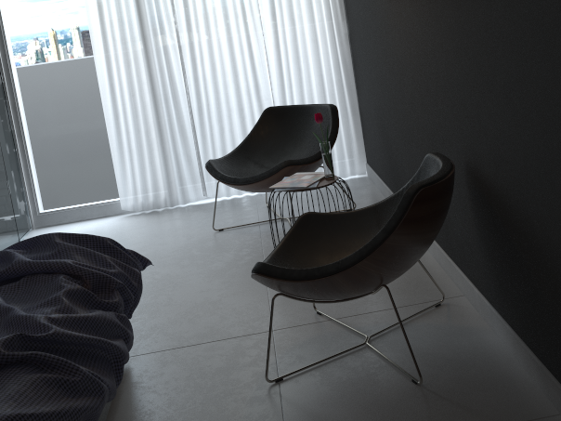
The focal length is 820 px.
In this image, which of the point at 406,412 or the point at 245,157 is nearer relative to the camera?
the point at 406,412

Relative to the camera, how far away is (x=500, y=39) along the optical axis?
8.23 ft

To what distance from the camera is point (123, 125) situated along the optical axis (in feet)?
19.8

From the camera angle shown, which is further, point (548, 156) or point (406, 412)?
point (406, 412)

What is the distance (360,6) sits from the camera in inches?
203

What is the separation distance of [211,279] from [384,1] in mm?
1751

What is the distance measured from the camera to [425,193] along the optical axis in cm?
283

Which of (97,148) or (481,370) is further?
(97,148)

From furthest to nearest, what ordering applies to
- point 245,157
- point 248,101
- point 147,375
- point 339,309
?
point 248,101 > point 245,157 > point 339,309 > point 147,375

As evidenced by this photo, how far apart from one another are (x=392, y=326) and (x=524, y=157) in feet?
3.82

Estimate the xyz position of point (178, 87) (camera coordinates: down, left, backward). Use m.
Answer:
(-0.90, 0.74, -6.00)

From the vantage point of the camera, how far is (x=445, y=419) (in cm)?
268

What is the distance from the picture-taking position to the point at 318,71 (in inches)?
235

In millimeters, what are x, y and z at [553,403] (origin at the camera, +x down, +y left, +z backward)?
(610, -867, -2648)

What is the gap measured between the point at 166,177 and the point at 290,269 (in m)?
3.29

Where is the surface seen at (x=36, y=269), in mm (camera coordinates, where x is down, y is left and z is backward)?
(192, 814, -2859)

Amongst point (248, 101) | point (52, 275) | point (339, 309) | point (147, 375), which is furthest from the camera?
point (248, 101)

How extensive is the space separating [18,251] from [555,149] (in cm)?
197

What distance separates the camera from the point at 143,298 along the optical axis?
4.31m

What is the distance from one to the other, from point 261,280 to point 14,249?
3.16 ft

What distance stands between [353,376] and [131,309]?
0.84 metres

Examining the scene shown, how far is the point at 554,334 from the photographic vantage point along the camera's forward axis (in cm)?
254

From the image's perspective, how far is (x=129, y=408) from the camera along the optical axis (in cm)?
315
